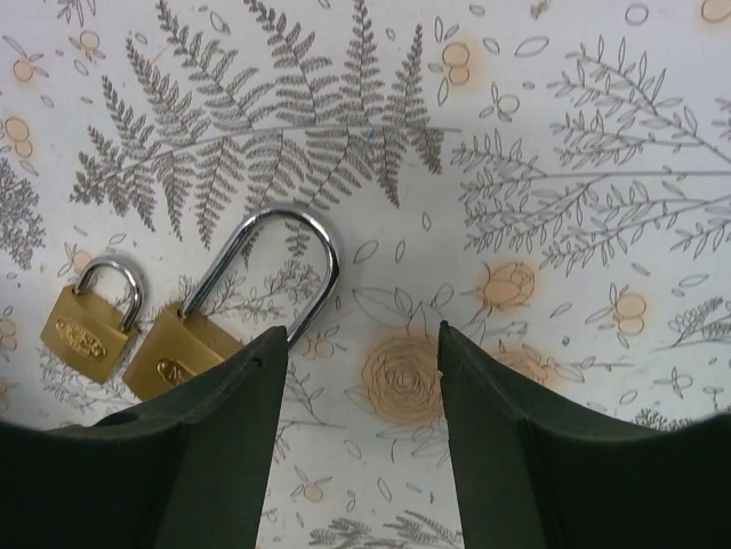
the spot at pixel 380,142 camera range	16.3 cm.
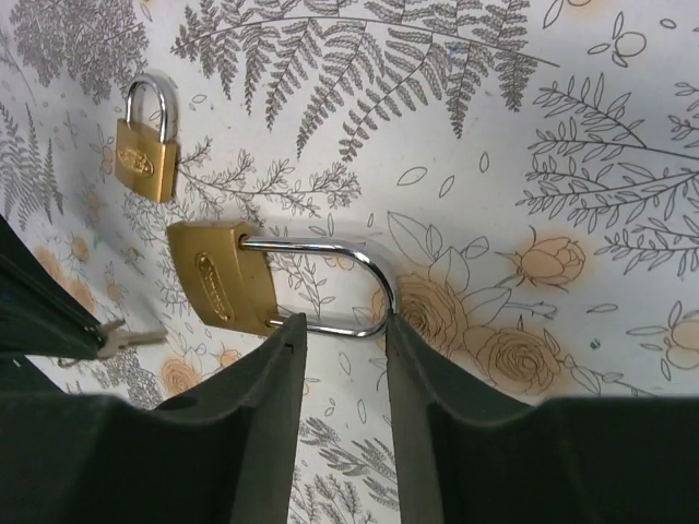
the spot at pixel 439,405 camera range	7.1 cm.
